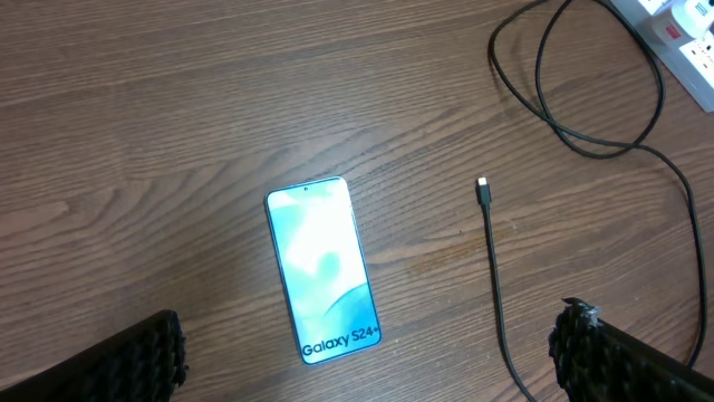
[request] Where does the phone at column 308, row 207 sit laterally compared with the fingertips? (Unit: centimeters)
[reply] left 4.4
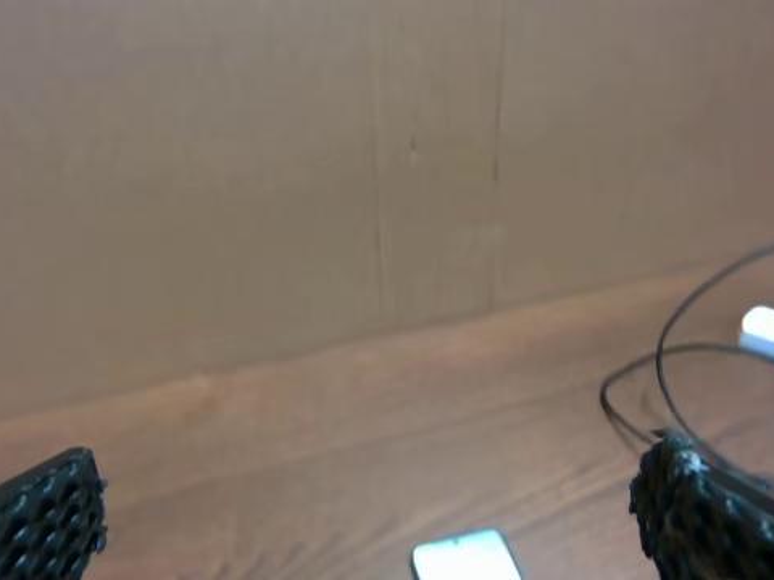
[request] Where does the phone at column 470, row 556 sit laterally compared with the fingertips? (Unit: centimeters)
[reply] right 9.0
